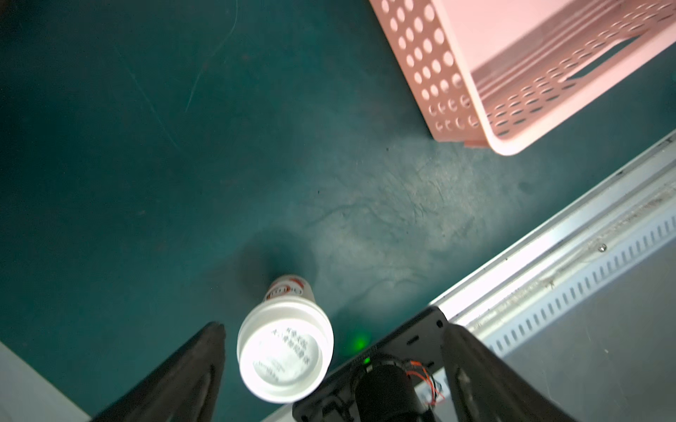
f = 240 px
Is the basket @ (503, 65) currently left of the gripper? Format: JSON
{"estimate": false}
What sideways direction in this view does the white-lidded yogurt cup need to be moved for it to be in line with the gripper? Format: JSON
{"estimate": "right"}
Would a 30 mm advance of the gripper leave its fingertips short of the spot where they're even with the white-lidded yogurt cup? Format: JSON
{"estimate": true}
